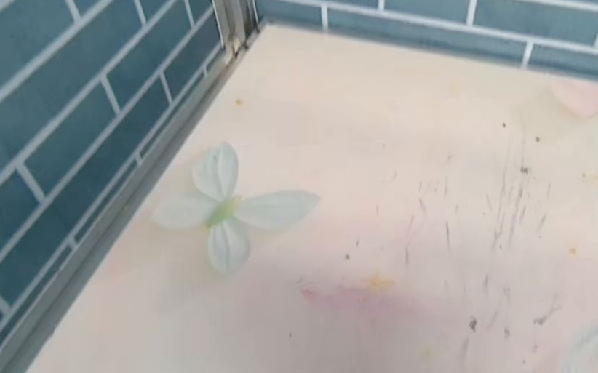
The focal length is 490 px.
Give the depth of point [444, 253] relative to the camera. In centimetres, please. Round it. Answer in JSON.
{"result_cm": 32}
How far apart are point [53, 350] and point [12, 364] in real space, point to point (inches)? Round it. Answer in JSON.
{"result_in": 3}
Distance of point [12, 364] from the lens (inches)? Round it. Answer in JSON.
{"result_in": 15}
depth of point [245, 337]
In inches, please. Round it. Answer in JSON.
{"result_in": 12}
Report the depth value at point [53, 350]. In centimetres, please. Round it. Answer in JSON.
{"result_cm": 32}
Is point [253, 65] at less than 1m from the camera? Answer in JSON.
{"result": true}
